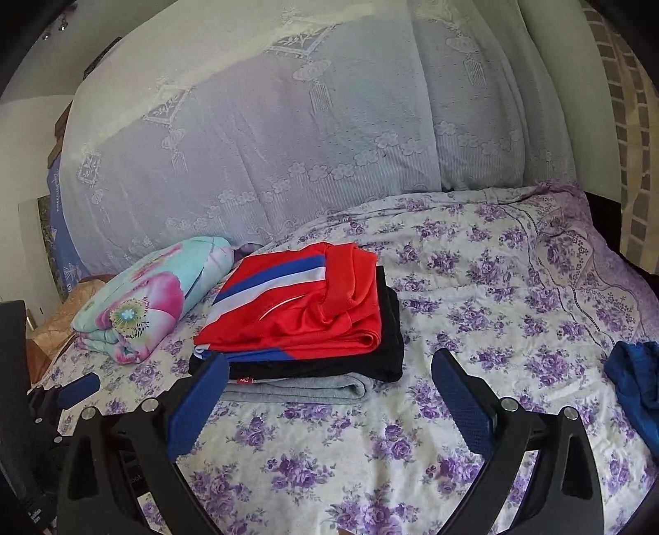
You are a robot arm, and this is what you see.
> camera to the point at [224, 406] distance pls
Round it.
Maybe 0.29 m.
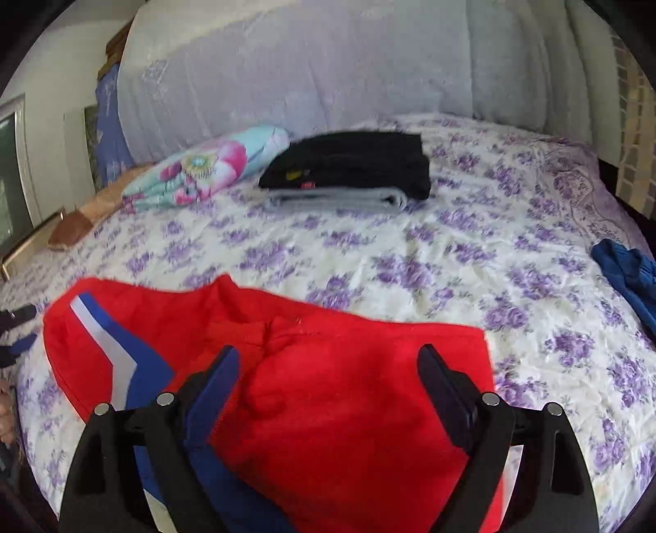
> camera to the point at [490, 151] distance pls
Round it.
Maybe 0.45 m.
